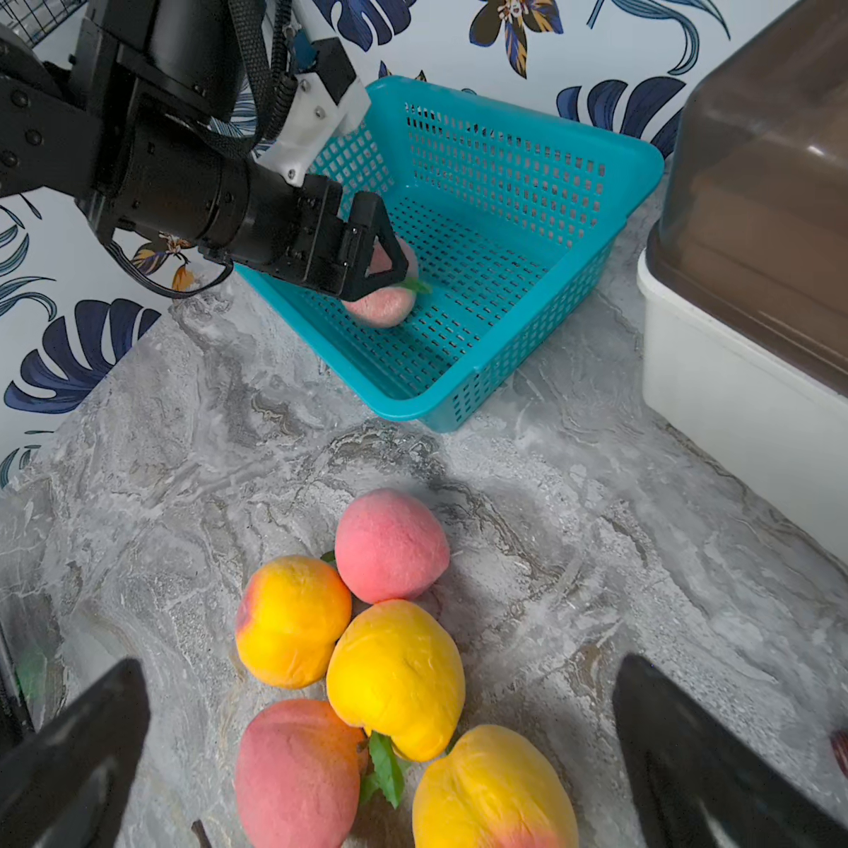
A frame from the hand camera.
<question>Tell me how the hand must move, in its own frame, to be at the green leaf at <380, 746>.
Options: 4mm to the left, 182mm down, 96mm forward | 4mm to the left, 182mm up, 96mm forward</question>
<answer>4mm to the left, 182mm down, 96mm forward</answer>
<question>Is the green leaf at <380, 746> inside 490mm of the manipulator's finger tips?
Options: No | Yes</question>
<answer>Yes</answer>
